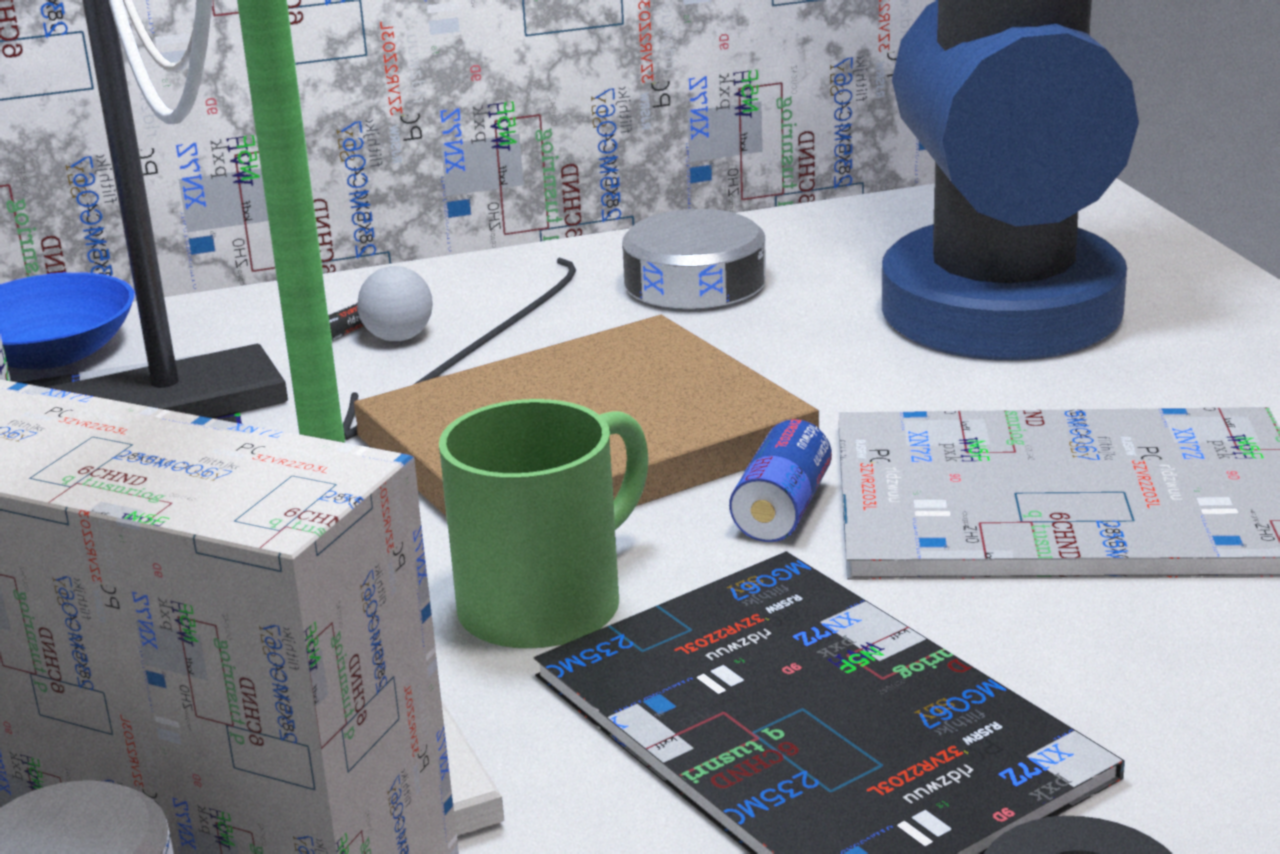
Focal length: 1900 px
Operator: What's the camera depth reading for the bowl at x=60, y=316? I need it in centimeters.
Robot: 112.4 cm
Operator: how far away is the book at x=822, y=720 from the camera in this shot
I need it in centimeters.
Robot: 72.7 cm
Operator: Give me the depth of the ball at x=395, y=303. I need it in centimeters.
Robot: 106.3 cm
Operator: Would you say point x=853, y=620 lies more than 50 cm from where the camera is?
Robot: Yep
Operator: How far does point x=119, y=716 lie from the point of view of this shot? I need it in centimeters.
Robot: 53.7 cm
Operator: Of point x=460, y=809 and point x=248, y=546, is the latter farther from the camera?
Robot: Nope
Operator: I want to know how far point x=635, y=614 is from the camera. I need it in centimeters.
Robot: 80.0 cm
